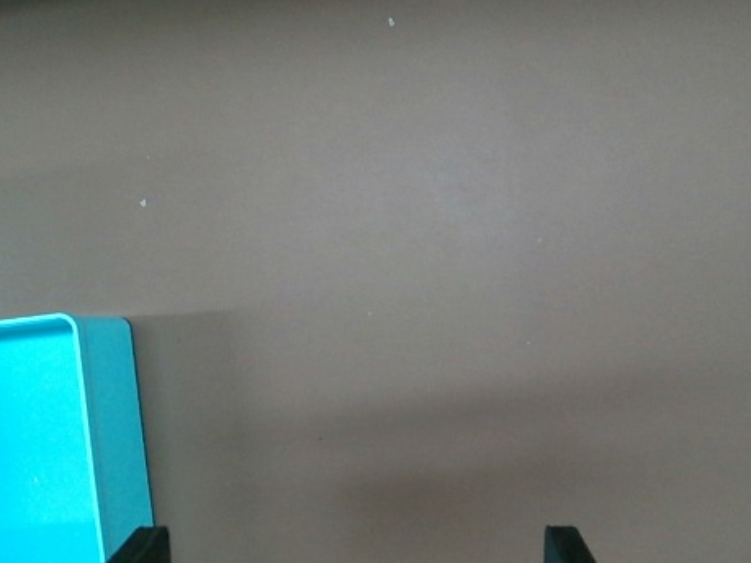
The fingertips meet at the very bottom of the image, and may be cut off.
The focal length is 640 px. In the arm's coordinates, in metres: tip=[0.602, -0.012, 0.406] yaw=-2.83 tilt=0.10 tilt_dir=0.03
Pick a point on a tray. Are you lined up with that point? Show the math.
Tray: at (110, 421)
Where the gripper would land: (431, 337)
Offset right in the image ~ -0.273 m
Offset up in the image ~ -0.060 m
Image right, in the arm's axes = (cos(yaw), sin(yaw)) = (cos(-2.83), sin(-2.83)) = (-0.952, -0.307)
Image up, in the arm's axes = (-sin(yaw), cos(yaw)) = (0.307, -0.952)
Move = offset right * image right + offset up * image up = -0.273 * (-0.952, -0.307) + (-0.060) * (0.307, -0.952) = (0.241, 0.141) m
Target = tip + move = (0.602, -0.012) + (0.241, 0.141) = (0.843, 0.129) m
Distance to move = sqrt(0.241**2 + 0.141**2) = 0.279 m
Lined up (within 0.02 m)? 0.279 >= 0.02, so no
